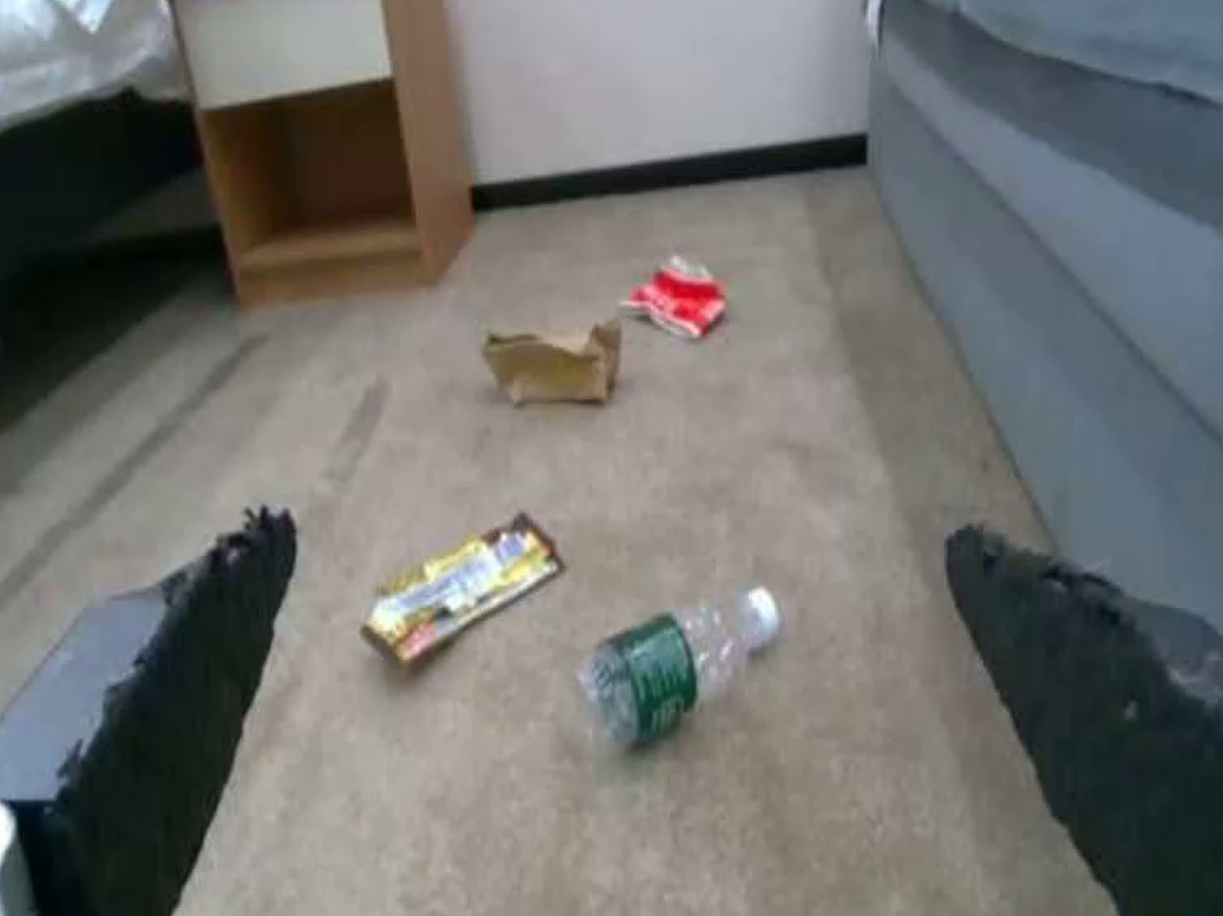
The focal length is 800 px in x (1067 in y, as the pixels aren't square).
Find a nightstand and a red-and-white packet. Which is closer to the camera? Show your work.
Nightstand: at (317, 56), depth ≈ 134.6 cm
Red-and-white packet: at (680, 300), depth ≈ 117.0 cm
Comparison: 117.0 < 134.6
Answer: red-and-white packet
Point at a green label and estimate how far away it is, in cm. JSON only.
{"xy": [653, 651], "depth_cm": 57.1}
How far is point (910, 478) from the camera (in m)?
0.801
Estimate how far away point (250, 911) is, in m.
0.543
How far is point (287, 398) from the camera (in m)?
1.184
